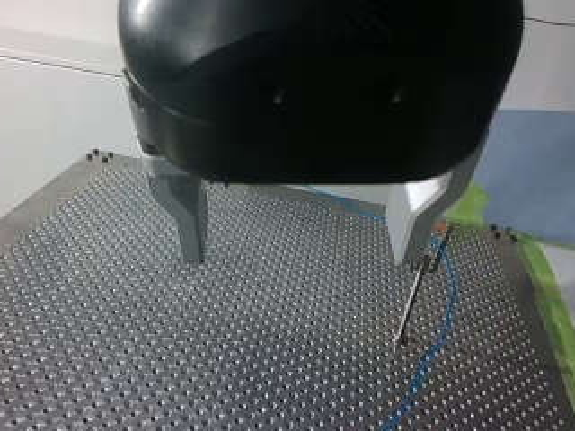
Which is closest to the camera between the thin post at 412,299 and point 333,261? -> The thin post at 412,299.
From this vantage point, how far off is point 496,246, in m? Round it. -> 0.97m.
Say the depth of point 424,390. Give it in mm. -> 617mm.
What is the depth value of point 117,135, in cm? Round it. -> 155cm.
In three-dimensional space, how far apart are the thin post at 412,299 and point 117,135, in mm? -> 1140mm.
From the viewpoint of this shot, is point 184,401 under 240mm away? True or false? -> False.
